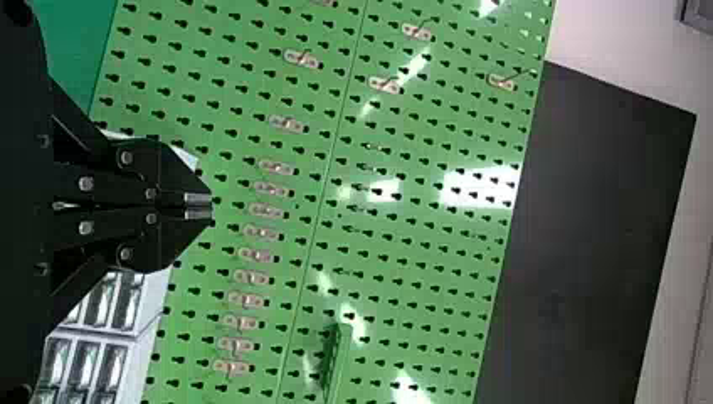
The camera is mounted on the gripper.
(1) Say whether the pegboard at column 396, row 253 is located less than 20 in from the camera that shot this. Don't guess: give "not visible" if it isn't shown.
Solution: No
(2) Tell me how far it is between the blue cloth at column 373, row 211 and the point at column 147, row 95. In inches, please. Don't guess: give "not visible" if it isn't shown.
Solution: not visible
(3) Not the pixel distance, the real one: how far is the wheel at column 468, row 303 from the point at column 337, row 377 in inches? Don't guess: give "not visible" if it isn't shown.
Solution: not visible
